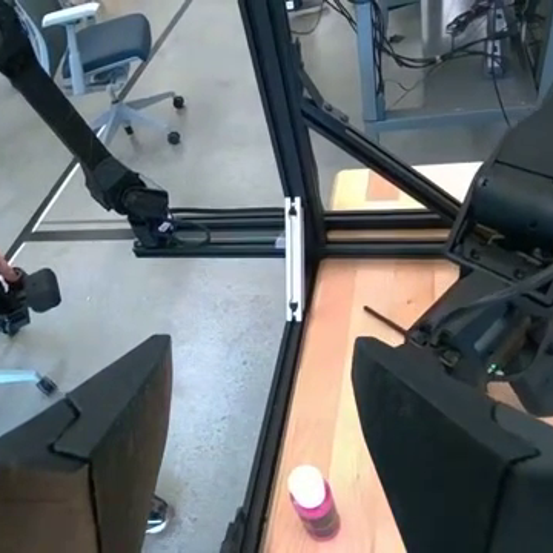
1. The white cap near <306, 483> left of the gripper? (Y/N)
N
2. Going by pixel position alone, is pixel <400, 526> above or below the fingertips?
below
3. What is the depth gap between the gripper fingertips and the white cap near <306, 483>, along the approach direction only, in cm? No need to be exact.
21 centimetres
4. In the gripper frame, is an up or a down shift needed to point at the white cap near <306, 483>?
down
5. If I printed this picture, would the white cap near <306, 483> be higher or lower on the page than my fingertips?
lower
